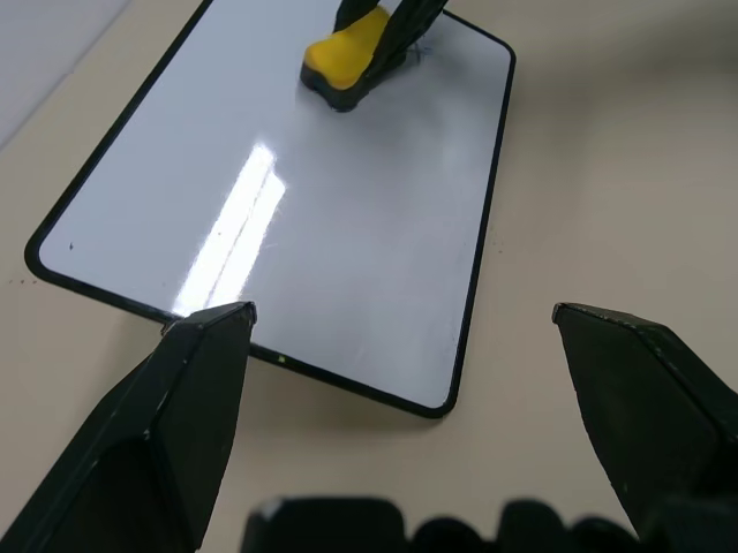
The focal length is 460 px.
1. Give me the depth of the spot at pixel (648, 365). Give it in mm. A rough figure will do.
72mm.
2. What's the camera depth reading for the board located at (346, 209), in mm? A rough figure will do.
191mm.
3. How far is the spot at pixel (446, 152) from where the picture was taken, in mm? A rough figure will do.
224mm.
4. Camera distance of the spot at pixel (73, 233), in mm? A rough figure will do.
144mm.
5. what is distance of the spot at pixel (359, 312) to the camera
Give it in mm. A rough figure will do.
177mm.
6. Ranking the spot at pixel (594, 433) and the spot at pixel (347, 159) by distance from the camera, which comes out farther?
The spot at pixel (347, 159).
